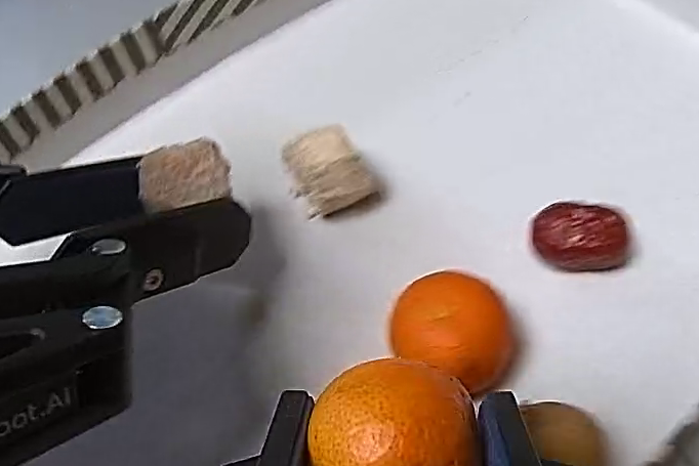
will need to grip the red date, how wide is it
Give it in cm. No need to be exact.
2 centimeters
Which is more close to camera, the small brownish fruit or the red date?
the small brownish fruit
What's the straight distance from the small brownish fruit @ (566, 435) over to the red date @ (579, 236) in cm? No need to be exact.
6 centimeters
